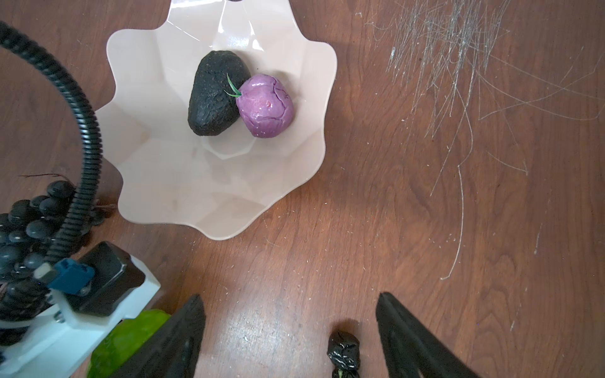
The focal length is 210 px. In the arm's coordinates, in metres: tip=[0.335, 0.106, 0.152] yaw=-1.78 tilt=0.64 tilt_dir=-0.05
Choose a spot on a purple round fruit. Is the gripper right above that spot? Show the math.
Purple round fruit: pixel (265, 105)
Where the gripper would land: (304, 254)
Gap right in the picture ≈ -0.033 m
Gap up in the picture ≈ 0.135 m
Picture right, in the arm's axes = (cos(yaw), sin(yaw)) = (cos(-1.78), sin(-1.78)) = (-0.208, -0.978)
Picture up, in the arm's axes = (-sin(yaw), cos(yaw)) = (0.978, -0.208)
Move = gap right * picture right + gap up * picture up = -0.033 * (-0.208, -0.978) + 0.135 * (0.978, -0.208) = (0.139, 0.004) m
New position = tip + move = (0.335, 0.106) + (0.139, 0.004) = (0.474, 0.110) m
Distance to move = sqrt(0.139^2 + 0.004^2) = 0.139 m
Lined up (within 0.02 m)? 0.139 >= 0.02, so no
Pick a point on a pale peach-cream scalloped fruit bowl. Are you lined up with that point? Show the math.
Pale peach-cream scalloped fruit bowl: pixel (163, 183)
Where the gripper would land: (304, 254)
Gap right in the picture ≈ -0.152 m
Gap up in the picture ≈ 0.073 m
Picture right, in the arm's axes = (cos(yaw), sin(yaw)) = (cos(-1.78), sin(-1.78)) = (-0.208, -0.978)
Picture up, in the arm's axes = (-sin(yaw), cos(yaw)) = (0.978, -0.208)
Move = gap right * picture right + gap up * picture up = -0.152 * (-0.208, -0.978) + 0.073 * (0.978, -0.208) = (0.103, 0.133) m
New position = tip + move = (0.335, 0.106) + (0.103, 0.133) = (0.438, 0.239) m
Distance to move = sqrt(0.103^2 + 0.133^2) = 0.168 m
Lined up (within 0.02 m)? 0.168 >= 0.02, so no
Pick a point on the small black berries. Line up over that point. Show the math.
Small black berries: pixel (41, 228)
Where the gripper would land: (304, 254)
Gap right in the picture ≈ -0.272 m
Gap up in the picture ≈ 0.027 m
Picture right, in the arm's axes = (cos(yaw), sin(yaw)) = (cos(-1.78), sin(-1.78)) = (-0.208, -0.978)
Picture up, in the arm's axes = (-sin(yaw), cos(yaw)) = (0.978, -0.208)
Move = gap right * picture right + gap up * picture up = -0.272 * (-0.208, -0.978) + 0.027 * (0.978, -0.208) = (0.083, 0.260) m
New position = tip + move = (0.335, 0.106) + (0.083, 0.260) = (0.418, 0.366) m
Distance to move = sqrt(0.083^2 + 0.260^2) = 0.273 m
Lined up already (within 0.02 m)? 0.273 >= 0.02, so no
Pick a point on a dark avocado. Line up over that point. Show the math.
Dark avocado: pixel (216, 94)
Where the gripper would land: (304, 254)
Gap right in the picture ≈ -0.085 m
Gap up in the picture ≈ 0.153 m
Picture right, in the arm's axes = (cos(yaw), sin(yaw)) = (cos(-1.78), sin(-1.78)) = (-0.208, -0.978)
Picture up, in the arm's axes = (-sin(yaw), cos(yaw)) = (0.978, -0.208)
Move = gap right * picture right + gap up * picture up = -0.085 * (-0.208, -0.978) + 0.153 * (0.978, -0.208) = (0.167, 0.051) m
New position = tip + move = (0.335, 0.106) + (0.167, 0.051) = (0.502, 0.157) m
Distance to move = sqrt(0.167^2 + 0.051^2) = 0.175 m
Lined up already (within 0.02 m)? 0.175 >= 0.02, so no
